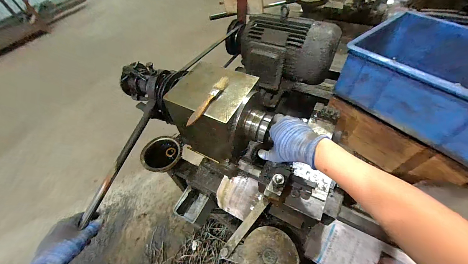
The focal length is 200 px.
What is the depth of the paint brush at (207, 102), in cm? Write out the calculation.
Opposite edges: (228, 77), (186, 125)
Real size across the line of sight: about 13.5 cm
Apparent size = sqrt((228 - 186)^2 + (125 - 77)^2) = 64 px
Depth = focal length * real size / apparent size = 200 * 13.5 / 64 = 42.2 cm
